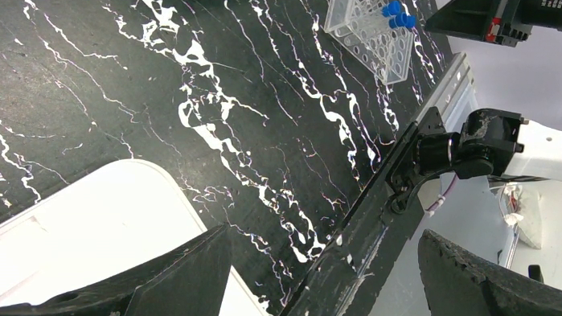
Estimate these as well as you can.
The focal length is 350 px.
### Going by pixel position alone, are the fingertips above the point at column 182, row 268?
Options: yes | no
yes

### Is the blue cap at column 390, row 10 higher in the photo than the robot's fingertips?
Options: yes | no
yes

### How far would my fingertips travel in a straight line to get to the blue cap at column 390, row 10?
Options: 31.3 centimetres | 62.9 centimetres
31.3 centimetres

